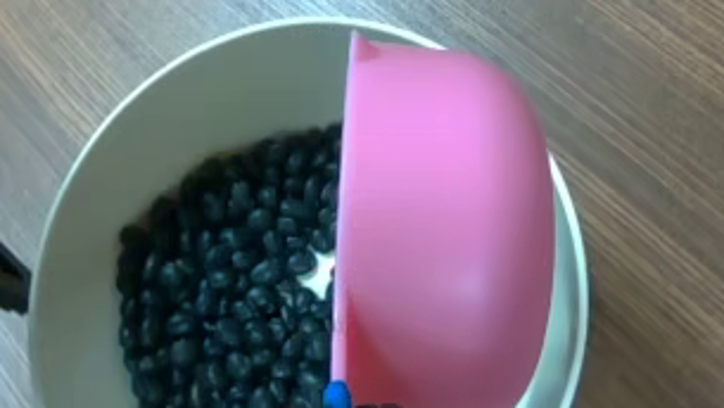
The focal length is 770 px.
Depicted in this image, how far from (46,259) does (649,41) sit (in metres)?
0.241

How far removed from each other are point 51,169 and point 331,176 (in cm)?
17.7

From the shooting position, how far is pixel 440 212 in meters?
0.124

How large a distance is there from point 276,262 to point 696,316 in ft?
0.503

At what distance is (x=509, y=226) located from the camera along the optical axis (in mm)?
126

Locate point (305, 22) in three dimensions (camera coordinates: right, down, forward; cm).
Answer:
(-1.8, -5.6, 23.6)

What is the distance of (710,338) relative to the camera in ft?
0.920

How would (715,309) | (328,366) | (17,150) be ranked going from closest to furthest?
(328,366) < (715,309) < (17,150)

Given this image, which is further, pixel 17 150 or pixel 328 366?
pixel 17 150

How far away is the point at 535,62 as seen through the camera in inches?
12.65

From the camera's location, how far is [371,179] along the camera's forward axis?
0.403 ft

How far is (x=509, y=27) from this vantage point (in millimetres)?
328

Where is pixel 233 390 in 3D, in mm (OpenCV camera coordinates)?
(-42, 61, 258)

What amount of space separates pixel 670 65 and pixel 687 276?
84 millimetres

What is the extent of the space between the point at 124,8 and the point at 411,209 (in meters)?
0.312

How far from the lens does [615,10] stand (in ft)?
1.039

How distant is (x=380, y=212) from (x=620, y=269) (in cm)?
19.8

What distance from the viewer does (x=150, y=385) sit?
258mm

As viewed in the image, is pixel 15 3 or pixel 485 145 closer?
pixel 485 145

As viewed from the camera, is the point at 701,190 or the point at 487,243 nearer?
the point at 487,243

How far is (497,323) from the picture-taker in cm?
12.5

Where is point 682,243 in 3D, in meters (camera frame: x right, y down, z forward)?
(0.120, 0.014, 0.290)

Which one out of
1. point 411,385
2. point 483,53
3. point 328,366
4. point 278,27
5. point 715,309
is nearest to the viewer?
point 411,385
